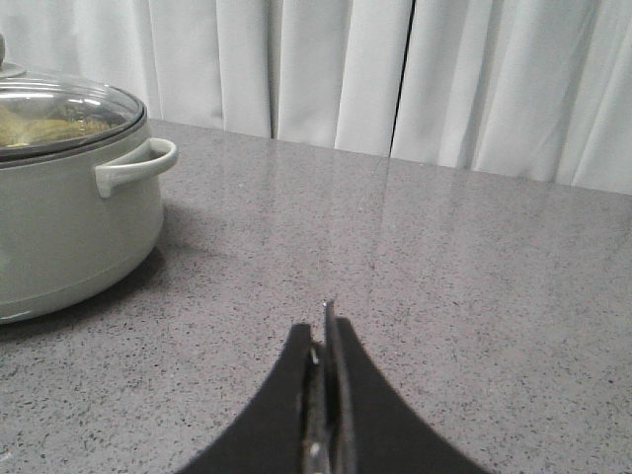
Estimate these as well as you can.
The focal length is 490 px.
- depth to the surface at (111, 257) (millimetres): 381
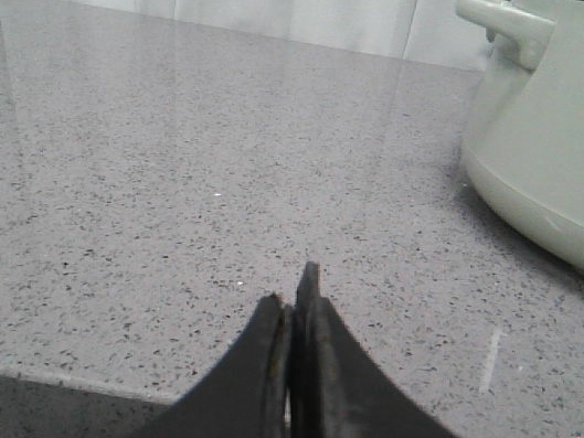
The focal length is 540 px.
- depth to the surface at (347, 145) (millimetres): 427
